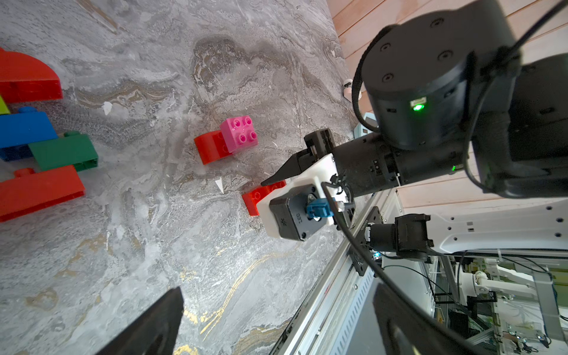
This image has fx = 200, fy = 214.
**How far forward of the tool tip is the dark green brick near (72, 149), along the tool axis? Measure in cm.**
Around 8.0 cm forward.

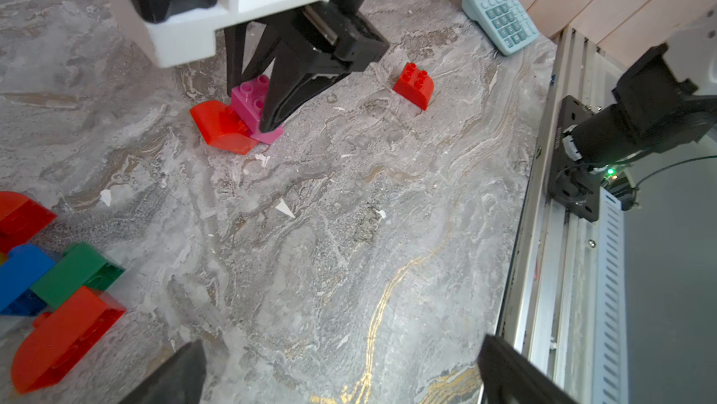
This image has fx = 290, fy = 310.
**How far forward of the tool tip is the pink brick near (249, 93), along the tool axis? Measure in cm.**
Around 15.4 cm forward.

